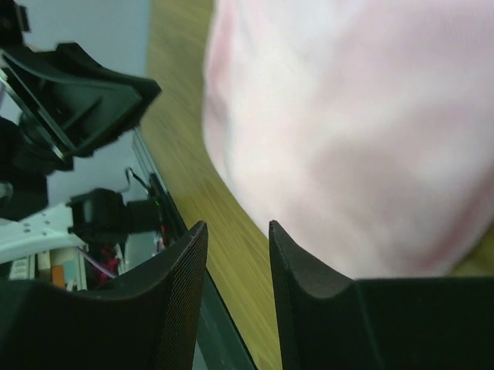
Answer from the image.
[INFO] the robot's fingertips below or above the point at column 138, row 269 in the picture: Above.
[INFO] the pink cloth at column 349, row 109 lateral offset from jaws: 6.2 cm right.
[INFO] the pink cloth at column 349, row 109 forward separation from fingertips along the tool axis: 5.8 cm.
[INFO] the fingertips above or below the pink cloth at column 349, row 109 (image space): Below.
